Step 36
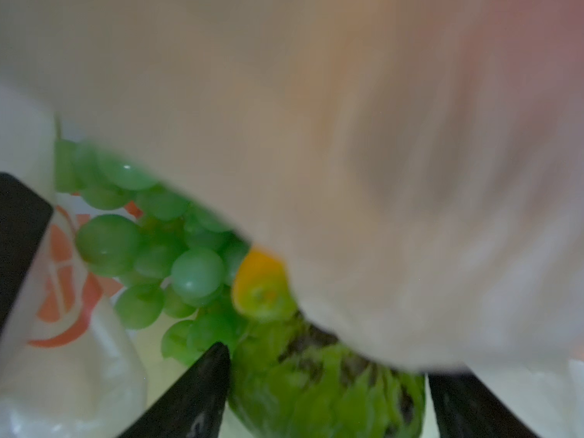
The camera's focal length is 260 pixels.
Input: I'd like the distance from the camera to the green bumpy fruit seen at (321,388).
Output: 3 inches.
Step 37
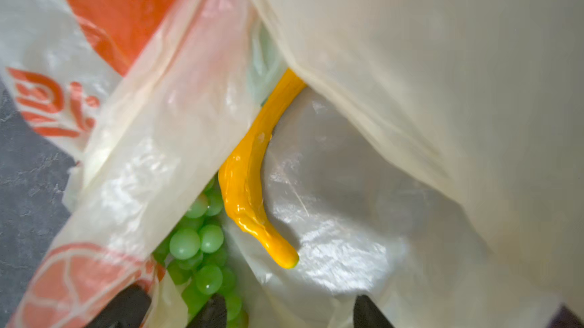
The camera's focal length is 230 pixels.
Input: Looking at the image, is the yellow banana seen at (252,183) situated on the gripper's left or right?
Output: Left.
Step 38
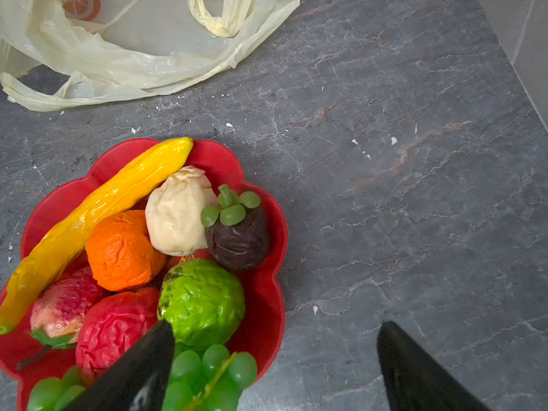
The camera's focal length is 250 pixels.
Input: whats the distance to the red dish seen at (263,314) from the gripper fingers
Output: 5 inches.
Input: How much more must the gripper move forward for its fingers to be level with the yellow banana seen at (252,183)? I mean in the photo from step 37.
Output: 3 inches.
